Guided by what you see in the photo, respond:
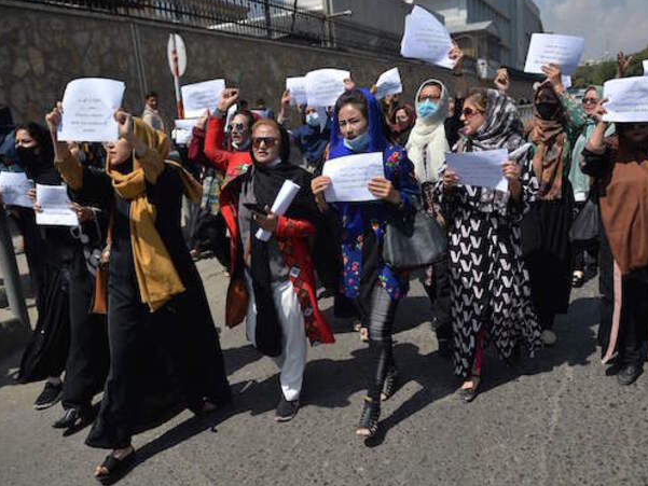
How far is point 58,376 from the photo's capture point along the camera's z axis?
3.78 meters

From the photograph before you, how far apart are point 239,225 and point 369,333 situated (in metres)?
1.00

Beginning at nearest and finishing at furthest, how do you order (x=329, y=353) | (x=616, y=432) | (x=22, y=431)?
(x=616, y=432) < (x=22, y=431) < (x=329, y=353)

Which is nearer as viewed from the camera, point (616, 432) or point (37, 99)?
point (616, 432)

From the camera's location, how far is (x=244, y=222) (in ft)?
11.1

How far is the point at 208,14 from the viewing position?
13151 millimetres

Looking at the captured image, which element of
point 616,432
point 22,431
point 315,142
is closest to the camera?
point 616,432

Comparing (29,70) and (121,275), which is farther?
(29,70)

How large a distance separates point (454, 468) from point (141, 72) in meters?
9.73

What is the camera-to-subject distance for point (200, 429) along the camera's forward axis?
10.8 feet

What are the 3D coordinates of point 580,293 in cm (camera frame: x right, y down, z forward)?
(231, 46, 515)

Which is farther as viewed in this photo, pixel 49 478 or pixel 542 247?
pixel 542 247

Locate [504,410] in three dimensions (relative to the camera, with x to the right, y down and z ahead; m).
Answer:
(1.01, 0.94, 3.22)

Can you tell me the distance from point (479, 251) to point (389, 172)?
0.79 m

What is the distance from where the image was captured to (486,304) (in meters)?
3.44

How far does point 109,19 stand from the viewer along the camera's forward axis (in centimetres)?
984

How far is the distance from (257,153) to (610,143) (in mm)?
2098

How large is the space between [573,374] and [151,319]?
2578 mm

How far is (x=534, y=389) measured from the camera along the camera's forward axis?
11.2ft

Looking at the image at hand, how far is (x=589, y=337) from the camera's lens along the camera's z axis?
13.5ft

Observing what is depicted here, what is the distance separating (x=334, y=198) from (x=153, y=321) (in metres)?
1.19

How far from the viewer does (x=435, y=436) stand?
301 cm

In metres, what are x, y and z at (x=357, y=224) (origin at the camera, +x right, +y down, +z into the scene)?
(0.19, -0.10, 3.22)
